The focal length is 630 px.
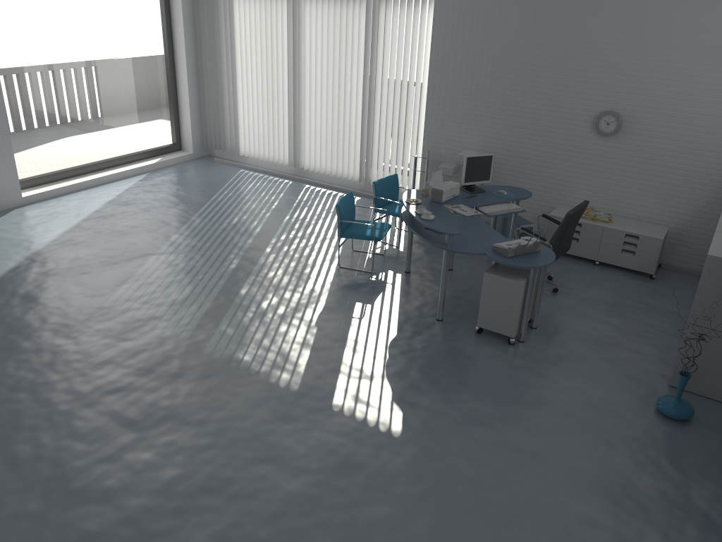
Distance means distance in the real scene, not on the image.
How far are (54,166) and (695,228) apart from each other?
27.1 ft

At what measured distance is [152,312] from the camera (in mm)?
5743

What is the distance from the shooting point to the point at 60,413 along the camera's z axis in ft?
14.4

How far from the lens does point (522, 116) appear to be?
7.47 metres

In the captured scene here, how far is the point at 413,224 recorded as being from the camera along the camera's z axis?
594 cm

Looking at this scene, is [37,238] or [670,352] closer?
[670,352]

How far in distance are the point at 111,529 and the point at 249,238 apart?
4358mm

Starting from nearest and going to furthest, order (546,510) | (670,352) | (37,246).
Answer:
(546,510) < (670,352) < (37,246)

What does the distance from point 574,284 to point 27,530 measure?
5.36 metres

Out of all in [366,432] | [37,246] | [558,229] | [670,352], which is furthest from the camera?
[37,246]

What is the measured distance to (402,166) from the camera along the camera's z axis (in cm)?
861

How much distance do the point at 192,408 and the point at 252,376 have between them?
0.56m

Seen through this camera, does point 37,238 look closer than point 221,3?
Yes

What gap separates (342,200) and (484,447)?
3.31 meters

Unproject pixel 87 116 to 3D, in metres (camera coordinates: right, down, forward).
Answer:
(-3.94, -2.23, 9.01)

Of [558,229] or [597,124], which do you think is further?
[597,124]

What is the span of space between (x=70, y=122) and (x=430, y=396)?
6868 mm

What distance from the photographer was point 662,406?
4.64m

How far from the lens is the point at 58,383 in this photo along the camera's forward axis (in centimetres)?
472

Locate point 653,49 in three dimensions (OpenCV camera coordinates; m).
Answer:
(3.04, -2.31, 6.50)

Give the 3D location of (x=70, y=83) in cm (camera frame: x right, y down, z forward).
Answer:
(-403, -259, 866)

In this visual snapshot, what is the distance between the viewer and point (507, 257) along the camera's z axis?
17.4ft

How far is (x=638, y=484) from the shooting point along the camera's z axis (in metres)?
3.99
